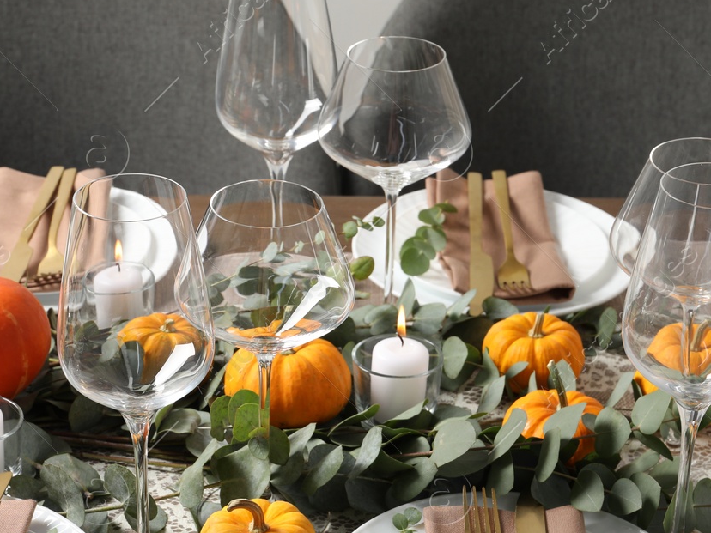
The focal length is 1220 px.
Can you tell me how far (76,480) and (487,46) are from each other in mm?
1131

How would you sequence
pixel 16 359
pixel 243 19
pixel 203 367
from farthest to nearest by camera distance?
pixel 243 19 → pixel 16 359 → pixel 203 367

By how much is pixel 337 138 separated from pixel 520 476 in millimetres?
401

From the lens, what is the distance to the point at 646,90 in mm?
1887

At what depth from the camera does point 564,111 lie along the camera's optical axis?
190 centimetres

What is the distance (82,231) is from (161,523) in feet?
0.88

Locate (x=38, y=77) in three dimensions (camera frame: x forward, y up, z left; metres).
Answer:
(1.87, 0.29, 0.49)

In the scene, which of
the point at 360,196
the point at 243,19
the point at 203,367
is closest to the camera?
the point at 203,367

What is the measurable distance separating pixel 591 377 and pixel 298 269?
0.44 metres

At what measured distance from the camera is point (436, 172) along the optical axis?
52.4 inches

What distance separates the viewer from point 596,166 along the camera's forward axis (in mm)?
1913

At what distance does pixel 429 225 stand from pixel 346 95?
22 centimetres

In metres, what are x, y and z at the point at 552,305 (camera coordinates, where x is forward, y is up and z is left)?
(1.26, -0.04, -0.20)

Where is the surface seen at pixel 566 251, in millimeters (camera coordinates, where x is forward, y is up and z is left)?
(1373, 16, -232)

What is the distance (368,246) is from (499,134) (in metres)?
0.60

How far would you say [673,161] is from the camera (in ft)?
3.62

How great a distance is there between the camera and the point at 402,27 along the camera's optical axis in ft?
5.97

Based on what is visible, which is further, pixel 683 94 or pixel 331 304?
pixel 683 94

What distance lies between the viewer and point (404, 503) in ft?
3.13

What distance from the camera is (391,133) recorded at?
118 centimetres

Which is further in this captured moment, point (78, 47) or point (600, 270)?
point (78, 47)

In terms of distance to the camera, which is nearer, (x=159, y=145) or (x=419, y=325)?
(x=419, y=325)

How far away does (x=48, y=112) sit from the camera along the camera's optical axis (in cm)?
188
